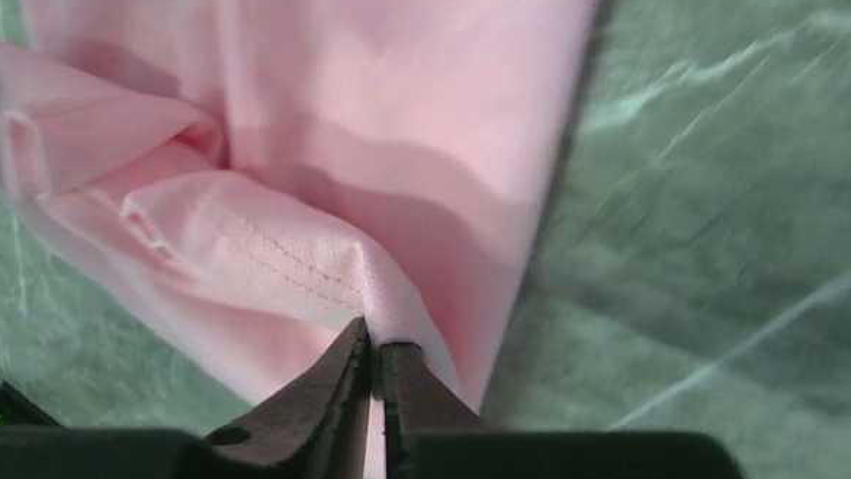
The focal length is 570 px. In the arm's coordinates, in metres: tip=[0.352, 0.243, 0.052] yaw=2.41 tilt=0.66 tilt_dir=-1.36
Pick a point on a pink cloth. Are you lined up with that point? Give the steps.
Pink cloth: at (281, 125)
Going straight down, the gripper lands at: (431, 283)
Error right in the image ≈ -0.055 m
Error up in the image ≈ 0.040 m
Image right, in the arm's axes = (cos(yaw), sin(yaw)) = (cos(2.41), sin(2.41)) = (-0.744, 0.668)
Image up, in the arm's axes = (-sin(yaw), cos(yaw)) = (-0.668, -0.744)
Move = error right * image right + error up * image up = -0.055 * (-0.744, 0.668) + 0.040 * (-0.668, -0.744) = (0.014, -0.067) m
New position = tip + move = (0.352, 0.243) + (0.014, -0.067) = (0.366, 0.176) m
Distance to move = sqrt(0.014^2 + (-0.067)^2) = 0.068 m
Lined up (within 0.02 m)? 0.068 >= 0.02, so no
